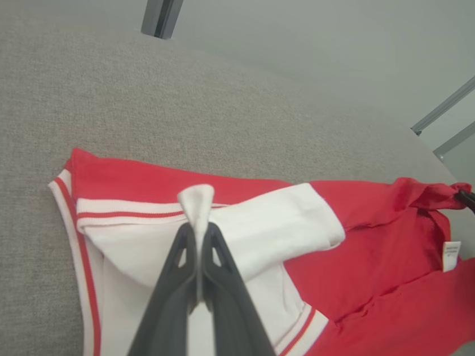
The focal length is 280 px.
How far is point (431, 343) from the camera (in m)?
0.222
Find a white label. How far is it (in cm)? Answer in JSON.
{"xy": [451, 245], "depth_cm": 28.5}
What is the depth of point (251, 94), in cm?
33.8
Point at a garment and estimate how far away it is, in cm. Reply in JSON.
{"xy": [406, 310], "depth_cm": 22.3}
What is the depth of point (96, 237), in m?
0.150
